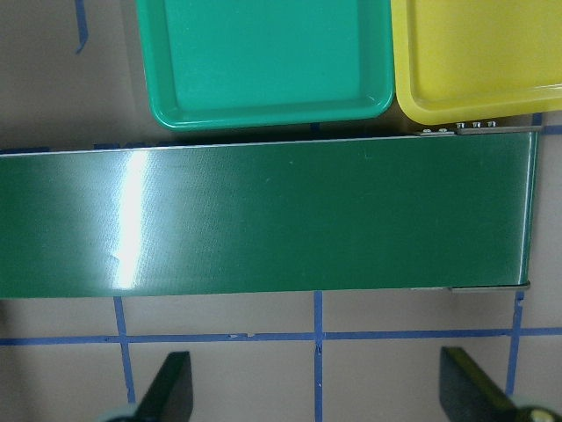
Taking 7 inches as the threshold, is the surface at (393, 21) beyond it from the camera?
Yep
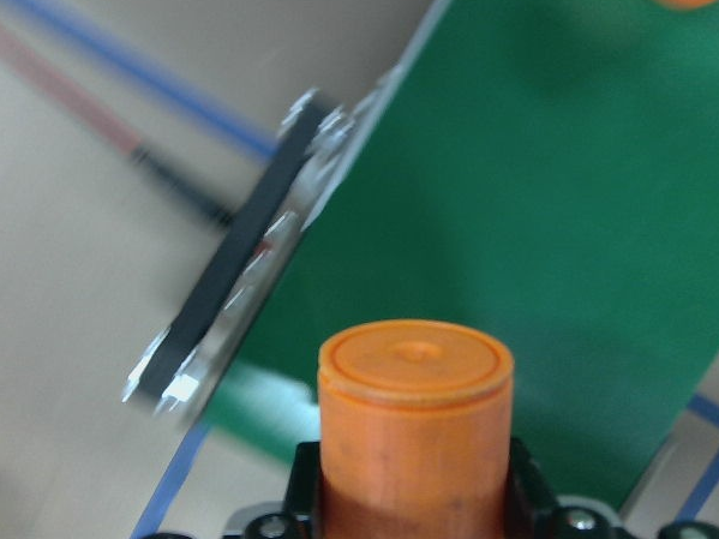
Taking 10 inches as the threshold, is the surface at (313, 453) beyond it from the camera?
Nope
